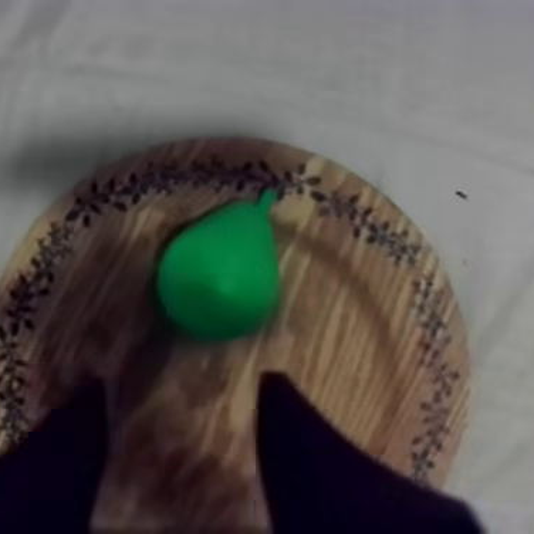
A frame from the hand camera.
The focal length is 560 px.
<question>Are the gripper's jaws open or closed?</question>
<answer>Open</answer>
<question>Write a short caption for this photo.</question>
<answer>A green toy pear sits on a round wood-grain plate with a leafy border, in front of a gripper.</answer>
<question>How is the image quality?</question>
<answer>Dim and a bit blurry</answer>
<question>Width across the green toy pear at <218, 270>, please. Use centimetres.</question>
<answer>around 6.7cm</answer>
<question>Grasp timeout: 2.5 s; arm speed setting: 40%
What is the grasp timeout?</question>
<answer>2.5 s</answer>
